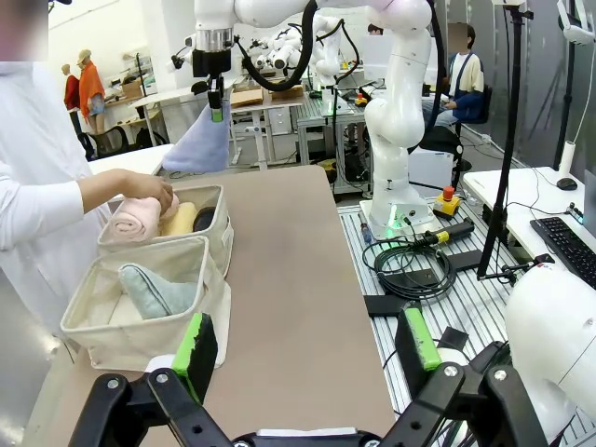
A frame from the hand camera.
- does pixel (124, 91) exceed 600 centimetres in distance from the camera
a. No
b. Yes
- a.
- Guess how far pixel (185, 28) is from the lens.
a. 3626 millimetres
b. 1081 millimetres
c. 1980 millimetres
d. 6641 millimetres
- a.
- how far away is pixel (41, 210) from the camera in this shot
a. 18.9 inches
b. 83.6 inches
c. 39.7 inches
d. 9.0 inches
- a.
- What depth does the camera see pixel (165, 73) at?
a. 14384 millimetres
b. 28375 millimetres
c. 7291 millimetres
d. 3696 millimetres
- d.
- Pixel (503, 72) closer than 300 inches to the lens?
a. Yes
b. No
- a.
